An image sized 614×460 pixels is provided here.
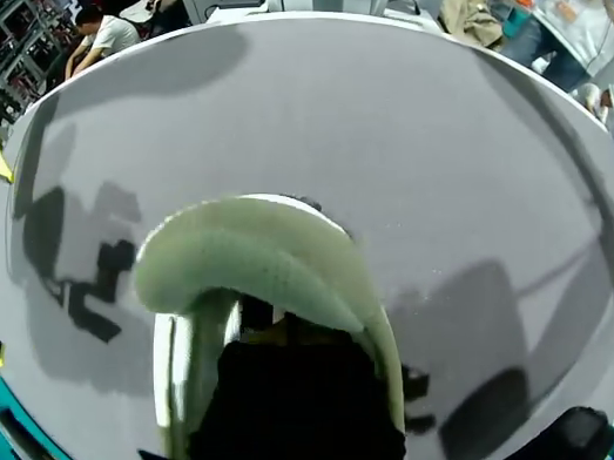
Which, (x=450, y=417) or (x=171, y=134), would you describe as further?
(x=171, y=134)

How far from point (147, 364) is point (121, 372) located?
0.03m

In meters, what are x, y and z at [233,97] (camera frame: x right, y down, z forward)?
(-0.066, -0.117, 0.192)

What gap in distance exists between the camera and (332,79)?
195mm

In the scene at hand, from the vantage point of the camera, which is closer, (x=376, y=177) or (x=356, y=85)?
(x=376, y=177)

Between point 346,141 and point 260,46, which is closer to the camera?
point 346,141

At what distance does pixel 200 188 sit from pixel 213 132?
5.1 centimetres

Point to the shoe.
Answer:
(257, 248)

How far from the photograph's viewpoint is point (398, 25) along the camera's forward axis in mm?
231

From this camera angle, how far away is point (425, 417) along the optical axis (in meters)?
0.12

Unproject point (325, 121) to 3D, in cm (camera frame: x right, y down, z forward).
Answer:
(1.5, -8.5, 18.1)

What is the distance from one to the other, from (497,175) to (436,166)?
67 mm

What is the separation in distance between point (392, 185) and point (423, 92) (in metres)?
0.12

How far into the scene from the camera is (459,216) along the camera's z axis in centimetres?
15.8

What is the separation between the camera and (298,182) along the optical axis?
0.17m

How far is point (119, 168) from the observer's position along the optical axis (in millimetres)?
178

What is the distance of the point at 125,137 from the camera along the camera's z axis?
0.19 metres

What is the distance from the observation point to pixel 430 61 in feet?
0.68
